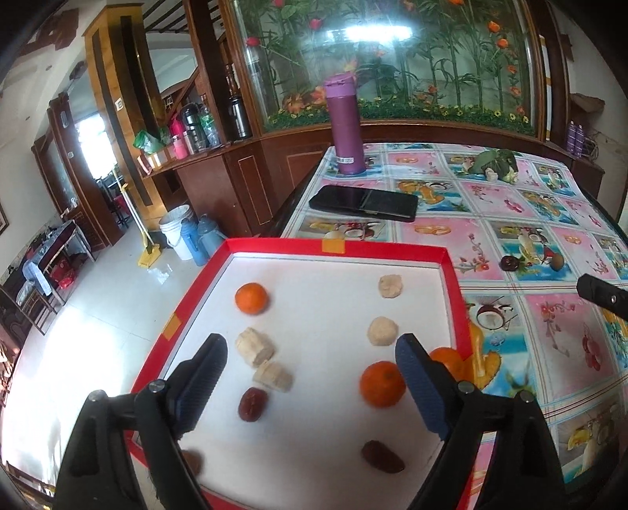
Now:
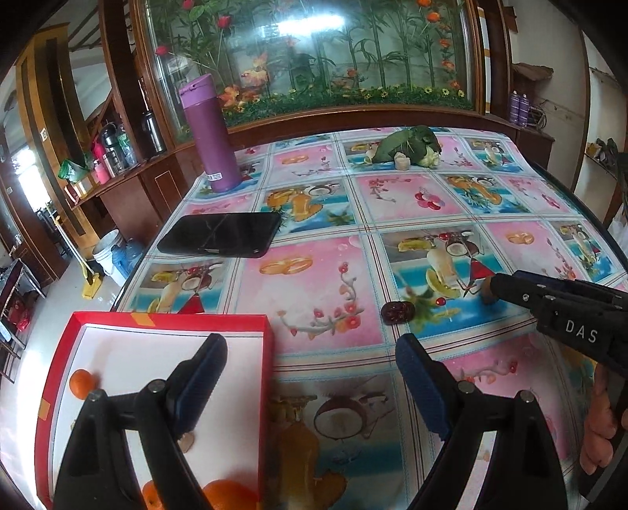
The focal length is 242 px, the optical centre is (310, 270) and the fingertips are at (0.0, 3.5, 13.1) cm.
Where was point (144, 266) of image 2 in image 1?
[297, 217]
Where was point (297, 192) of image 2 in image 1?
[421, 184]
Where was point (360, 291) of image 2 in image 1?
[484, 250]
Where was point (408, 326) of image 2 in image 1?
[515, 273]
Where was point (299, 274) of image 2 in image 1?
[444, 235]
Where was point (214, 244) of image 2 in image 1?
[370, 207]
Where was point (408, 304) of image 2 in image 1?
[516, 260]
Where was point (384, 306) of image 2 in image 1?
[503, 259]
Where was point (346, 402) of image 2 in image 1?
[491, 308]
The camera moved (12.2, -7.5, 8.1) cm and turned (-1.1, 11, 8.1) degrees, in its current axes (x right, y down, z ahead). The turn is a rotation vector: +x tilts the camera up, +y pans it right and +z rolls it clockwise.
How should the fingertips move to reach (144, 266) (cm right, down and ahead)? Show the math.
In image 1: (297, 217)
Lens distortion: too large to triangulate
Estimated depth: about 26.8 cm
Right of the camera: about -22.2 cm
Down from the camera: about -0.5 cm
From the fingertips = (right, down, depth) - fingertips = (-22.2, -0.5, 26.8) - (0.0, 3.5, 13.1) = (-22.2, -4.0, 13.7) cm
Would the fingertips close on that exact spot? no
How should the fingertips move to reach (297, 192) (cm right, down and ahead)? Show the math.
In image 1: (421, 184)
Lens distortion: too large to triangulate
Estimated depth: about 34.5 cm
Right of the camera: about -1.9 cm
Down from the camera: about -11.6 cm
From the fingertips = (right, down, depth) - fingertips = (-1.9, -11.6, 34.5) - (0.0, 3.5, 13.1) = (-1.9, -15.1, 21.4) cm
Would the fingertips close on that exact spot? no
